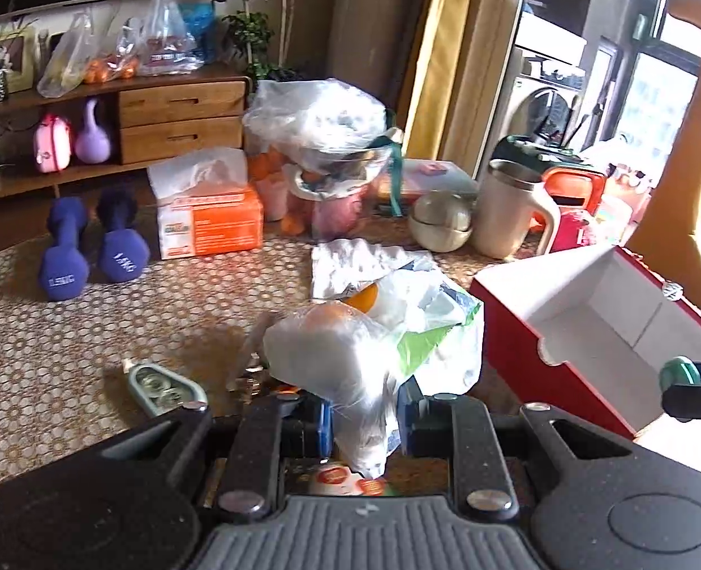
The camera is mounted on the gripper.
Operator: What's the spatial distance between the table at (59, 351) and the spot at (650, 266)? Tell me briefly.
Robot: Roughly 1.280 m in a straight line.
Operator: Estimate how far from the lens the table at (59, 351) is. Tell me briefly.
Robot: 0.359 m or so.
Operator: Depth-wise, how much farther is the spot at (656, 83) than the spot at (193, 190)? Tell me briefly.
Robot: By about 1.582 m.
Operator: distance camera the spot at (401, 489)
Tell me briefly.
Robot: It's about 0.313 m away.
Operator: What is the direct line distance between the spot at (269, 321) and the spot at (647, 161)? Tell me briefly.
Robot: Roughly 3.005 m in a straight line.
Operator: please estimate depth for the spot at (650, 266)
Tell me briefly.
Robot: Around 0.955 m.
Operator: Guess how far the spot at (647, 161) is from the lens. Tell me briefly.
Robot: It's 2.319 m away.
Operator: how far away is the spot at (44, 93) from the camera in this shot
Tell me briefly.
Robot: I'd estimate 1.093 m.
